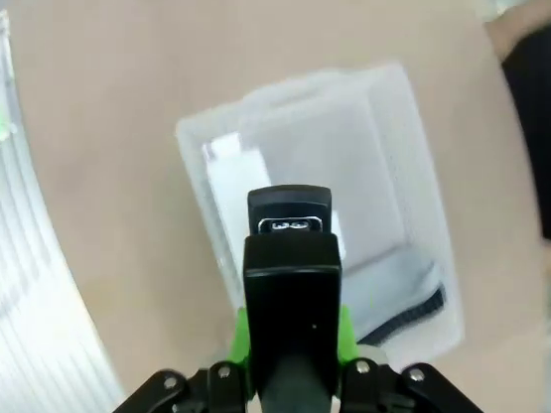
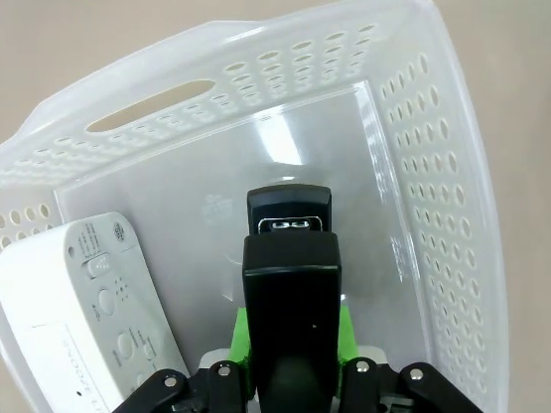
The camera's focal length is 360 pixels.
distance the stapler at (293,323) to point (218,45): 9.3 centimetres
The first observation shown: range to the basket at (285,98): 30.6 centimetres
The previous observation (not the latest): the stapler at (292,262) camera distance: 10.8 centimetres
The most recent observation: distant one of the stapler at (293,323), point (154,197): point (154,197)
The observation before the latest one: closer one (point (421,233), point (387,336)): point (387,336)
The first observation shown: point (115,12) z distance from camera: 34.5 centimetres
